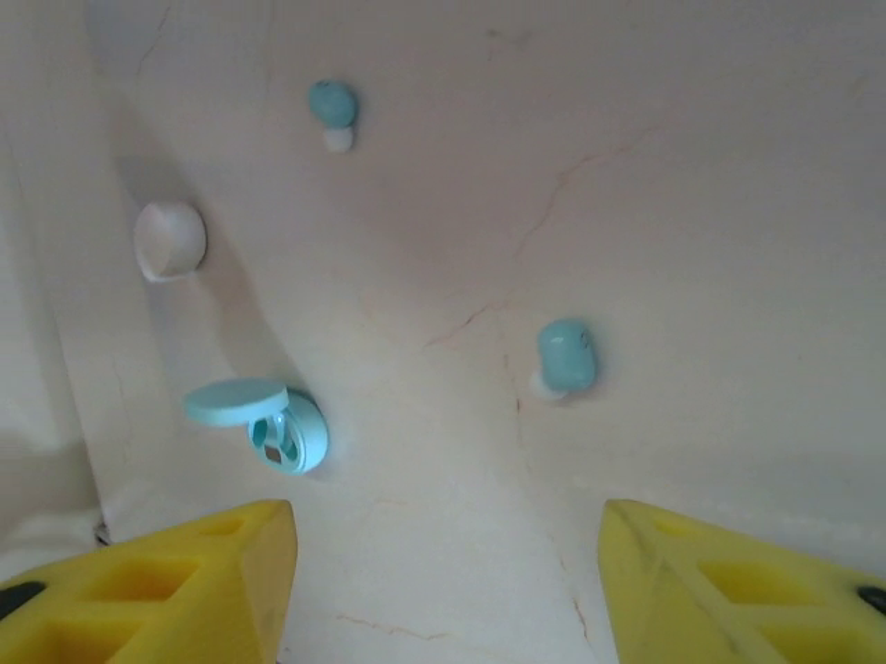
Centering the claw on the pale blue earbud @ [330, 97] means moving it 4.5 cm to the left and 5.9 cm up.
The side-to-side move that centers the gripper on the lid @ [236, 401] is 9.6 cm to the left.
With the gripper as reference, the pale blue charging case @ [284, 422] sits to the left.
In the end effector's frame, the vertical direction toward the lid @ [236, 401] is down.
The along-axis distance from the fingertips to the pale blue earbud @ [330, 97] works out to 15.4 cm.
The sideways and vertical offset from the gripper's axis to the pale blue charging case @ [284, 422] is 8.0 cm to the left and 8.8 cm down.
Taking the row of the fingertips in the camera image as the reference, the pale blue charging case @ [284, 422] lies above it.
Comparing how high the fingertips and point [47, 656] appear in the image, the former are higher.
